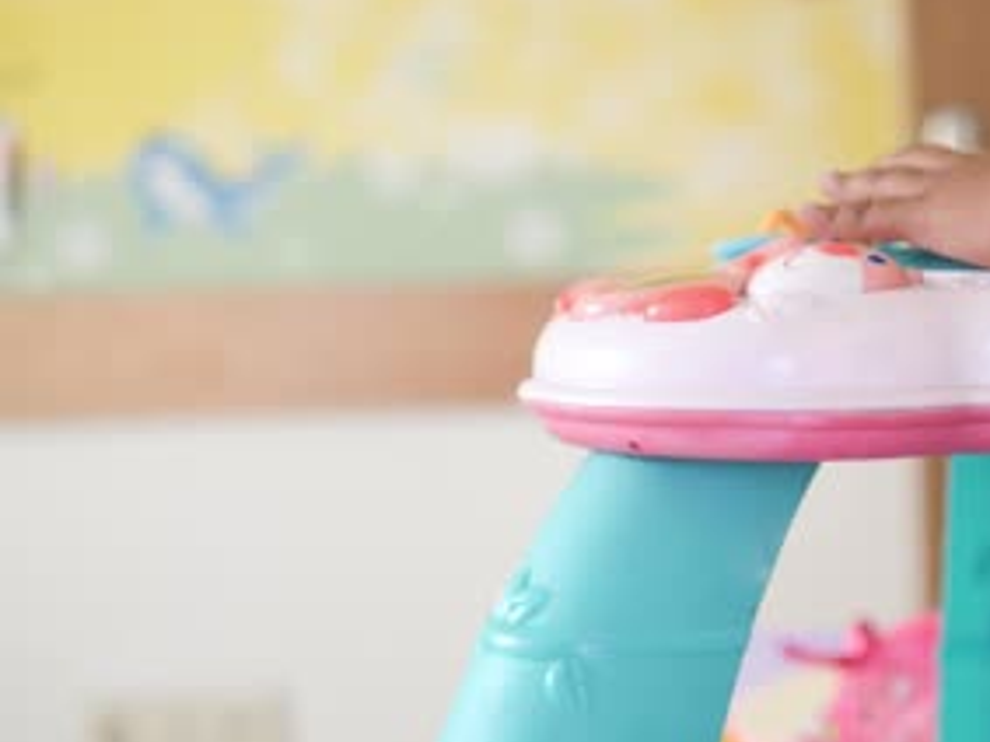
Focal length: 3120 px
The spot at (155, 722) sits 2.34 meters from the camera.
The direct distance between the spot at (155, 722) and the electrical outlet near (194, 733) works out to 0.03 meters.
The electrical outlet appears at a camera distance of 2.35 meters.
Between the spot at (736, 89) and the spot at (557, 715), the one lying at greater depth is the spot at (736, 89).
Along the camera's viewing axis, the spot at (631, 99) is 2.38 meters out.
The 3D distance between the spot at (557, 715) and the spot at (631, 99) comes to 1.48 meters.
